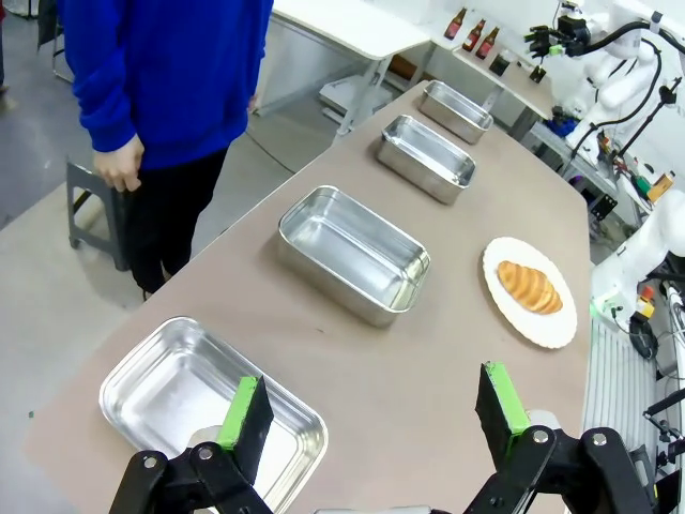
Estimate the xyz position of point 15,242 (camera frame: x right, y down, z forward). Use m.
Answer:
(-1.316, -0.082, 1.165)

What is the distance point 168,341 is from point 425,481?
30.7 cm

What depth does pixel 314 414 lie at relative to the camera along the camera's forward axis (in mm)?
326

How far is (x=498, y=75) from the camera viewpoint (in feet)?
5.694

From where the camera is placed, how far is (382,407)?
41.4 cm

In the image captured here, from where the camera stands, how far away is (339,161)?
646 millimetres

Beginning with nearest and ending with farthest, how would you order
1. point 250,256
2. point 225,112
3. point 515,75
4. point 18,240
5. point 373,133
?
point 250,256, point 225,112, point 373,133, point 18,240, point 515,75

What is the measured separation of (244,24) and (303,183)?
302mm

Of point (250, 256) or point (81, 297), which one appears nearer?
point (250, 256)

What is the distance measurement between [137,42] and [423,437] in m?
0.654

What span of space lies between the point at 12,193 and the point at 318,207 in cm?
161.2

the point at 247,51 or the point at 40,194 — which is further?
the point at 40,194

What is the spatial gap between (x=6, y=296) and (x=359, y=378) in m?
1.407

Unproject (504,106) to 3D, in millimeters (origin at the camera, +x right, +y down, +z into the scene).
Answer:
(1516, -1462, 3222)

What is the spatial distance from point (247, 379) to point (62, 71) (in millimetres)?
2682

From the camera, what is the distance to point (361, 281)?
506mm

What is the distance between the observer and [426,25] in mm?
1872

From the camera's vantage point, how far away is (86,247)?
1290 millimetres

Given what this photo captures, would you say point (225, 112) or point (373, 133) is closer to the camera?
point (225, 112)

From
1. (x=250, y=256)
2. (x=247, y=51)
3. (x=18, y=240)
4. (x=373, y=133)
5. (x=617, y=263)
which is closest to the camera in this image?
(x=250, y=256)

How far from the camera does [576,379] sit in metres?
0.545

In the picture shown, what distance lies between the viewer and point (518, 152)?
95.6 centimetres

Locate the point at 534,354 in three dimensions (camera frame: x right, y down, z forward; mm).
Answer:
(298, 143, 543)
